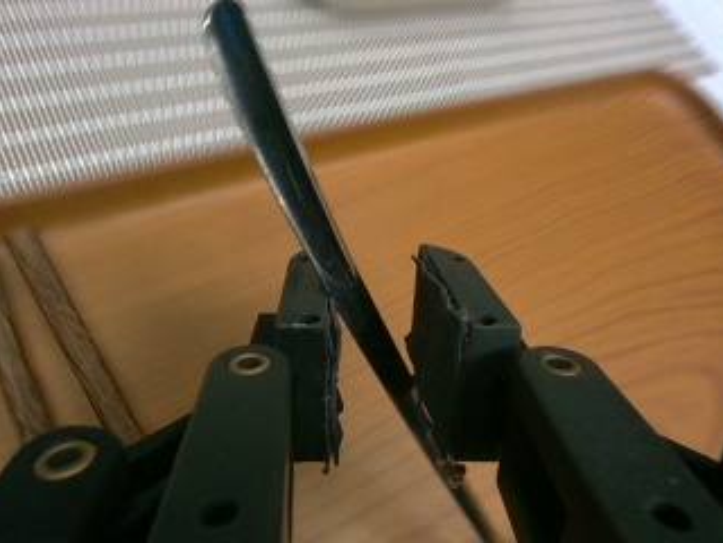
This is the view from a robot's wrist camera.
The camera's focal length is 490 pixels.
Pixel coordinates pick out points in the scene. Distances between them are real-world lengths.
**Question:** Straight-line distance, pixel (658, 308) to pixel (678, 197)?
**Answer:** 7.5cm

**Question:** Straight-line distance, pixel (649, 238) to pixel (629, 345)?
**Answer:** 6.1cm

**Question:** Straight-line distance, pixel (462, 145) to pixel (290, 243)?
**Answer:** 9.0cm

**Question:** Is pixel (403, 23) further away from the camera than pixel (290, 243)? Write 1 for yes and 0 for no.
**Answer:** 1

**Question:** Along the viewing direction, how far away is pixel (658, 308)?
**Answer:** 20.5cm

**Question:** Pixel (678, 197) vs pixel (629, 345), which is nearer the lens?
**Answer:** pixel (629, 345)

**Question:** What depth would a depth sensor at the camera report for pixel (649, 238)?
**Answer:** 22.4cm

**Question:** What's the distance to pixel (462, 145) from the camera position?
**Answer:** 20.1cm

